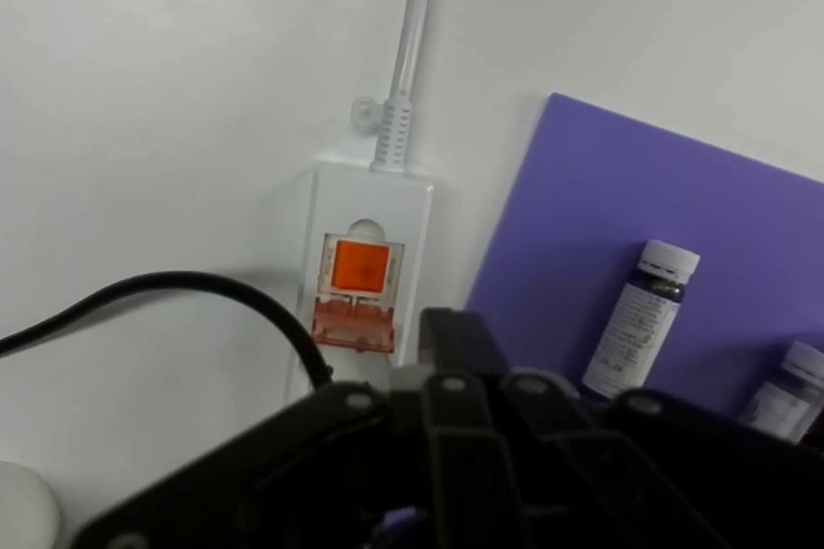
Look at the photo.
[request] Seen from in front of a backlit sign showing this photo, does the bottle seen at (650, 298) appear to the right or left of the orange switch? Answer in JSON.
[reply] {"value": "right"}
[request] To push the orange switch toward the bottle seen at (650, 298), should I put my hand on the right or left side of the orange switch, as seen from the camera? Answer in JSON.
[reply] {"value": "left"}
